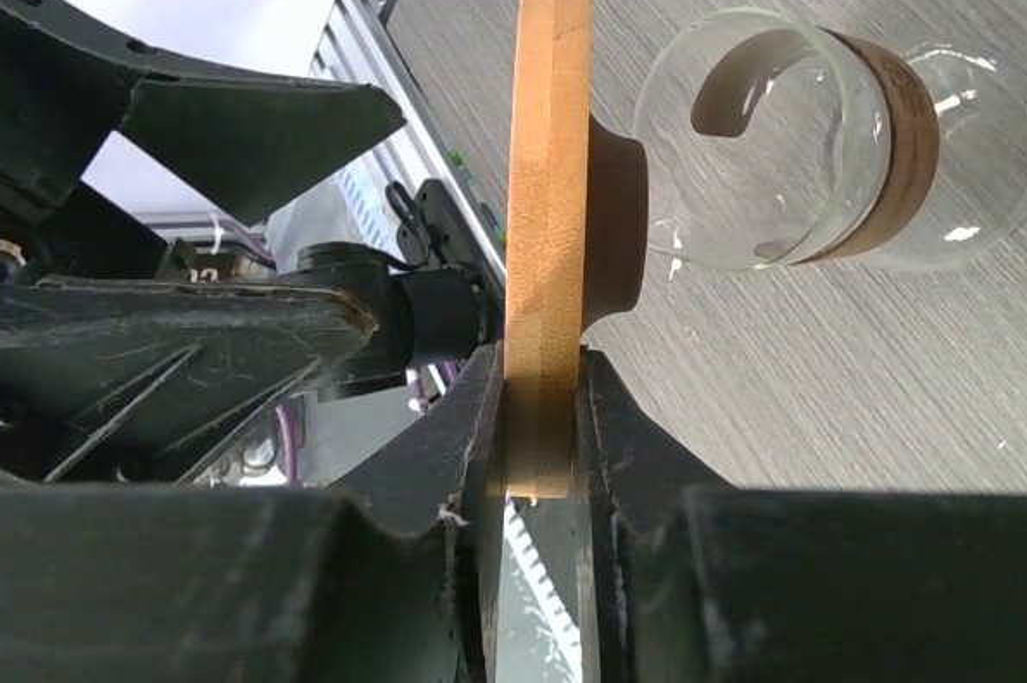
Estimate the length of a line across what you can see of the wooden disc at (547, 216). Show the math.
True span ≈ 1.1 cm
Endpoints: (508, 215), (584, 218)
Span in pixels = √((584 - 508)² + (218 - 215)²) = 76 px
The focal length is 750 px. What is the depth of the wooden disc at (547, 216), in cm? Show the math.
Depth = focal length × true span / span in pixels = 750 × 1.1 / 76 = 10.9 cm
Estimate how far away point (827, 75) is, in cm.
19.5
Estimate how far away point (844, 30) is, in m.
0.312
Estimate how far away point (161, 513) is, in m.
0.033
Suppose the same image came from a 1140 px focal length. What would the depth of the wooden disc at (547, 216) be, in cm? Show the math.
Depth = focal length × true span / span in pixels = 1140 × 1.1 / 76 = 16.5 cm
